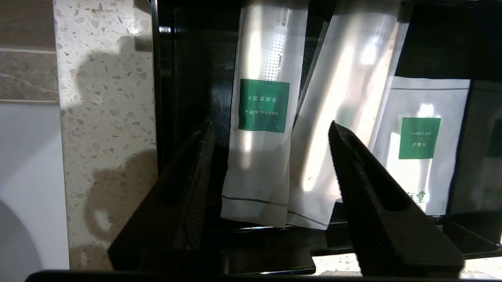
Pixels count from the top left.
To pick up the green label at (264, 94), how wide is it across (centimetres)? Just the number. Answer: 2.7
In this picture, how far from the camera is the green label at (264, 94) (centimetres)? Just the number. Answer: 14.1
